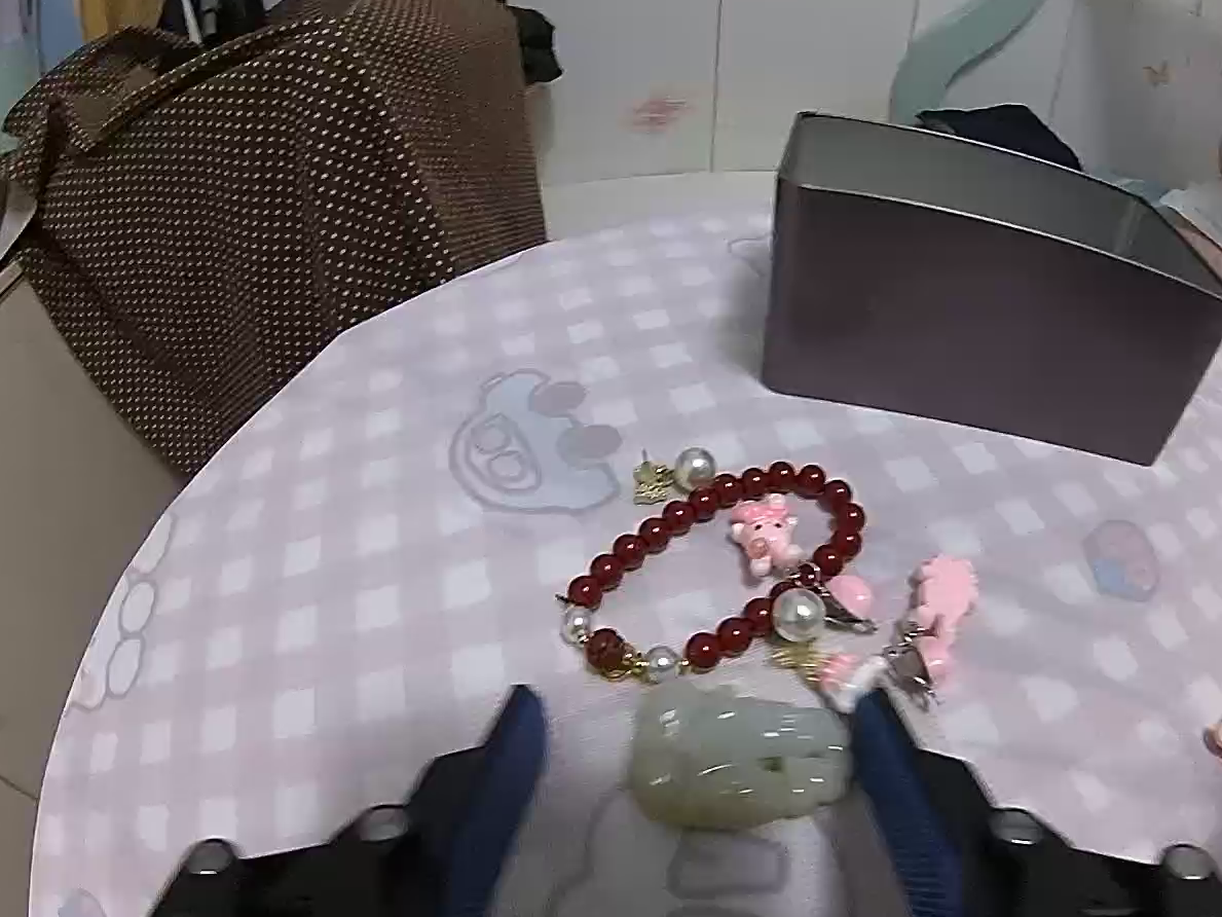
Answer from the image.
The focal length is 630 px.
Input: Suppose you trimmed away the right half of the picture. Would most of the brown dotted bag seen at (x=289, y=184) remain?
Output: yes
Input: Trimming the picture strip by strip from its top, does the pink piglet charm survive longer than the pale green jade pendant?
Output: no
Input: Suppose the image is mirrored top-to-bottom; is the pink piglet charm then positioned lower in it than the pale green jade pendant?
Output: yes
